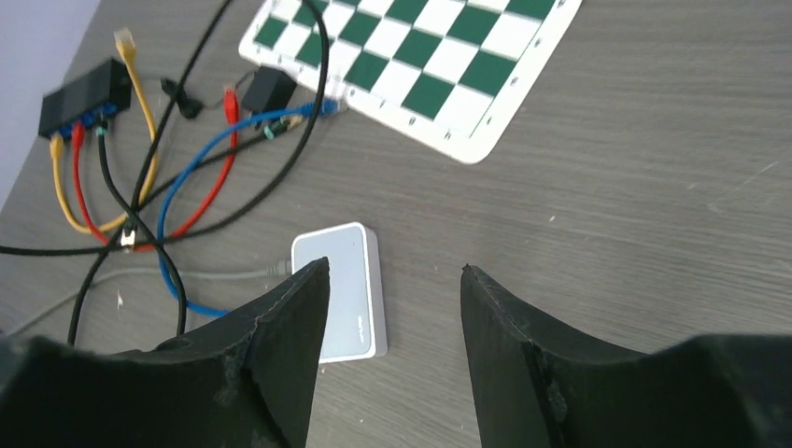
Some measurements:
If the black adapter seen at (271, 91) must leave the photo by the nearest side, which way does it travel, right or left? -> left
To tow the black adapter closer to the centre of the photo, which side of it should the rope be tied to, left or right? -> right
